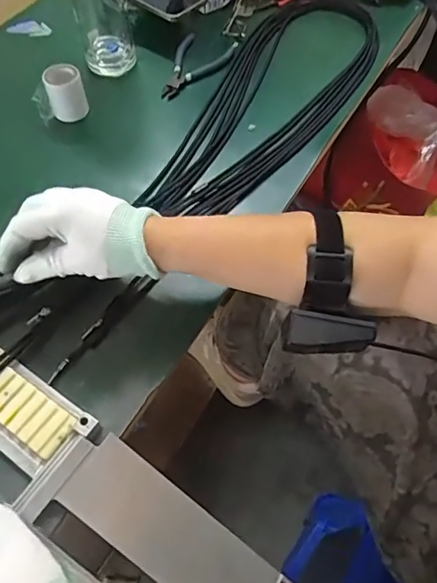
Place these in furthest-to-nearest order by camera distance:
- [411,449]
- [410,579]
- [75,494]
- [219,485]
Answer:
1. [219,485]
2. [410,579]
3. [411,449]
4. [75,494]

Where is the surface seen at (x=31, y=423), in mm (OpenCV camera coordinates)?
(-142, 100, 376)

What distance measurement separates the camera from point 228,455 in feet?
3.38

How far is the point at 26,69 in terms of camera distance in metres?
0.67

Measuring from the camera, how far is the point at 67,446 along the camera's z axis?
1.189 ft

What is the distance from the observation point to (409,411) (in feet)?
1.35

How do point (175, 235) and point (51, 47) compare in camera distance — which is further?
point (51, 47)

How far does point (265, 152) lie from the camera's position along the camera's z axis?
52.9cm

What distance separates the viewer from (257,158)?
525 millimetres

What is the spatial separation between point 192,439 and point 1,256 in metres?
0.74

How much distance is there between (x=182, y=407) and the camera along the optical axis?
1029 mm

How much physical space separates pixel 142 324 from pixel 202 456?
2.228 feet

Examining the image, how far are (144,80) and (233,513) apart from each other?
844 mm

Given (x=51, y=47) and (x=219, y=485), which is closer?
(x=51, y=47)

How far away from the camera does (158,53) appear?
62.1 centimetres

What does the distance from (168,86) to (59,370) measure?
0.37m

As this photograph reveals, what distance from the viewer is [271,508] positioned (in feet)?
3.30

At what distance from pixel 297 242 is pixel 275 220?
0.03 meters

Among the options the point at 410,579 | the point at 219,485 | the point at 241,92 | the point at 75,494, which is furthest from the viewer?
the point at 219,485

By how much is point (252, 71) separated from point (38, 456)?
0.54m

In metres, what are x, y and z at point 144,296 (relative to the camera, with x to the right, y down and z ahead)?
(-0.068, 0.004, 0.441)

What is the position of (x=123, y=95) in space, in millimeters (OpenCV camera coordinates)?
(-125, -260, 610)

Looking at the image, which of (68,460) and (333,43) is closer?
(68,460)
